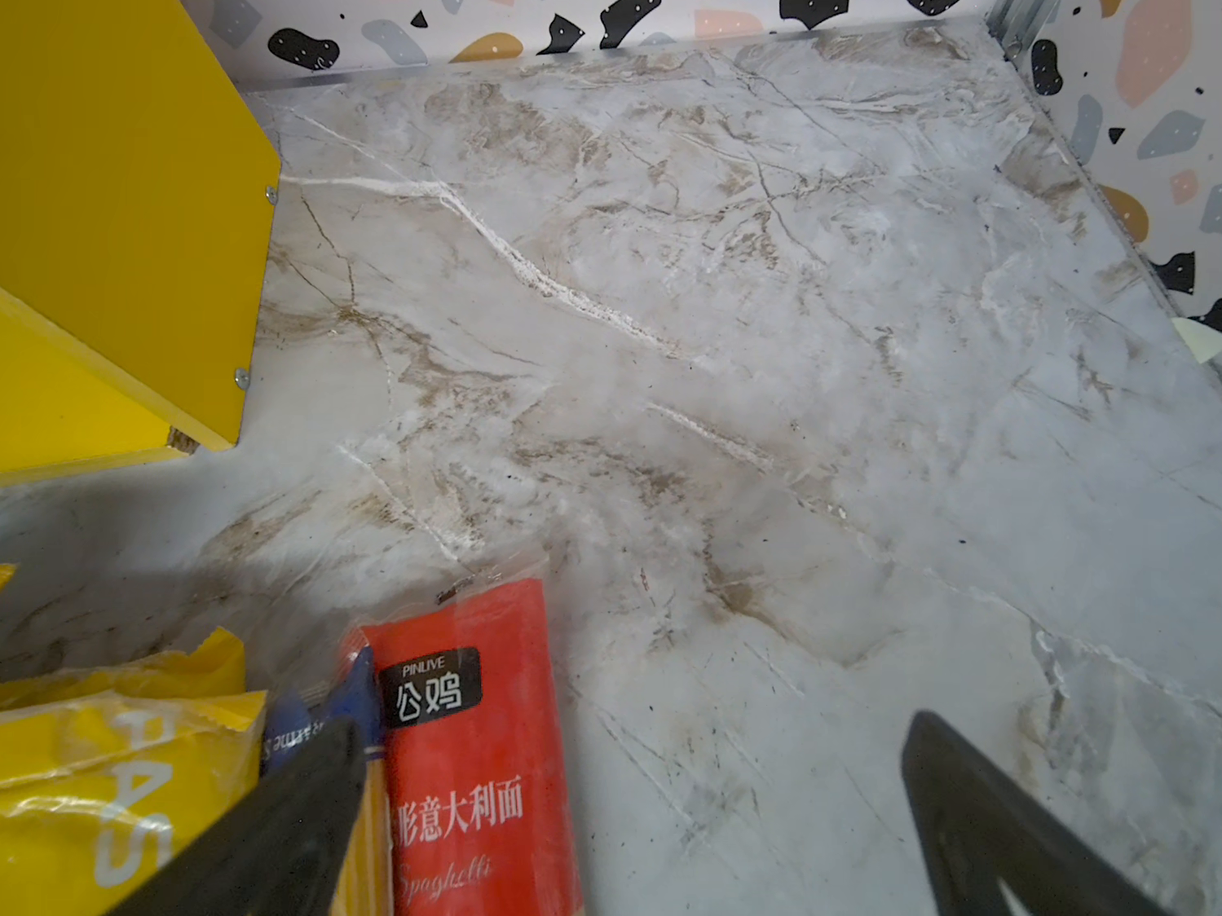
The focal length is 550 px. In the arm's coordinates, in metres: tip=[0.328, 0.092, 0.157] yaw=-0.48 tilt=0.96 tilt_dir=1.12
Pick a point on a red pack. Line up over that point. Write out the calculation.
Red pack: pixel (476, 765)
Spot straight below the gripper: (646, 740)
Offset right in the image ≈ -0.058 m
Offset up in the image ≈ -0.008 m
Image right, in the arm's axes = (cos(yaw), sin(yaw)) = (cos(-0.48), sin(-0.48)) = (0.887, -0.462)
Image up, in the arm's axes = (-sin(yaw), cos(yaw)) = (0.462, 0.887)
Move = offset right × image right + offset up × image up = -0.058 × (0.887, -0.462) + (-0.008) × (0.462, 0.887) = (-0.055, 0.020) m
New position = tip + move = (0.328, 0.092) + (-0.055, 0.020) = (0.273, 0.112) m
Length of the move = √((-0.055)² + 0.020²) = 0.059 m
Lined up before moving (within 0.02 m)? 0.059 ≥ 0.02, so no
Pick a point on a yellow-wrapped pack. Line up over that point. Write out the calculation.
Yellow-wrapped pack: pixel (30, 812)
Spot straight below the gripper: (646, 740)
Offset right in the image ≈ -0.163 m
Offset up in the image ≈ -0.015 m
Image right, in the arm's axes = (cos(yaw), sin(yaw)) = (cos(-0.48), sin(-0.48)) = (0.887, -0.462)
Image up, in the arm's axes = (-sin(yaw), cos(yaw)) = (0.462, 0.887)
Move = offset right × image right + offset up × image up = -0.163 × (0.887, -0.462) + (-0.015) × (0.462, 0.887) = (-0.152, 0.062) m
New position = tip + move = (0.328, 0.092) + (-0.152, 0.062) = (0.176, 0.154) m
Length of the move = √((-0.152)² + 0.062²) = 0.164 m
Lined up before moving (within 0.02 m)? 0.164 ≥ 0.02, so no
